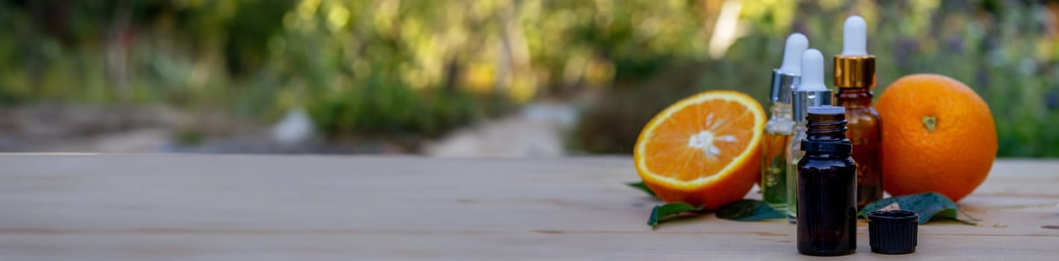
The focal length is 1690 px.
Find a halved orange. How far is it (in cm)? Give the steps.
Pixel: (702, 149)
Edges: (643, 179), (764, 118)
Apparent span = √((764 - 643)² + (179 - 118)²) = 136 px
Physical span ≈ 7.7 cm
Distance = focal length × physical span / apparent span = 1690 × 7.7 / 136 = 95.7 cm
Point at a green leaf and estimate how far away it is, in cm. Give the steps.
Pixel: (922, 207)
Edges: (865, 205), (977, 219)
Apparent span = √((977 - 865)² + (219 - 205)²) = 113 px
Physical span ≈ 6.1 cm
Distance = focal length × physical span / apparent span = 1690 × 6.1 / 113 = 91.2 cm
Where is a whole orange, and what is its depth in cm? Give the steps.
Pixel: (935, 136)
Edges: (906, 76), (963, 197)
Apparent span = √((963 - 906)² + (197 - 76)²) = 134 px
Physical span ≈ 7.6 cm
Distance = focal length × physical span / apparent span = 1690 × 7.6 / 134 = 95.9 cm
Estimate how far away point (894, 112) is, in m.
0.955
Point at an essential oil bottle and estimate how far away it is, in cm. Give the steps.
Pixel: (860, 109)
Edges: (849, 18), (871, 202)
Apparent span = √((871 - 849)² + (202 - 18)²) = 185 px
Physical span ≈ 10.1 cm
Distance = focal length × physical span / apparent span = 1690 × 10.1 / 185 = 92.3 cm
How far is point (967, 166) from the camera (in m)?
0.955
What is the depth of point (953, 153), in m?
0.950
